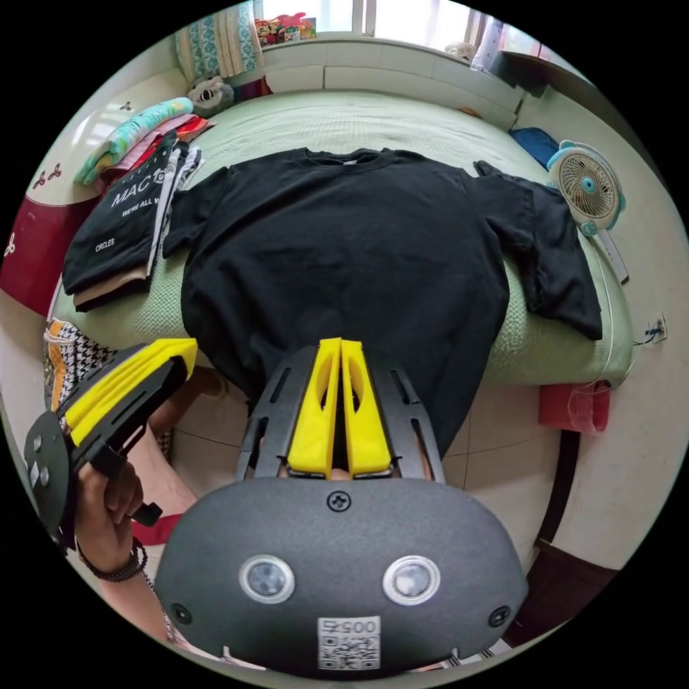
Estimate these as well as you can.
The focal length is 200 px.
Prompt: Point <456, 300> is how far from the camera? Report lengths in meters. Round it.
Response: It's 0.24 m away.

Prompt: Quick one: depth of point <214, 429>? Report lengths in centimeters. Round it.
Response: Around 72 cm.

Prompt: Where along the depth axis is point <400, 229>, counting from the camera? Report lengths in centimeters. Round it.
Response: Looks like 28 cm.

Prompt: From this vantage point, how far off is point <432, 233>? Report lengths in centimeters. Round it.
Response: Roughly 27 cm from the viewpoint.

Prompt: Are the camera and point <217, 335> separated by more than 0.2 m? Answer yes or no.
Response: Yes.

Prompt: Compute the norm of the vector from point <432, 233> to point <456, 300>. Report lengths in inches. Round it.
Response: Around 5 in, point to point.

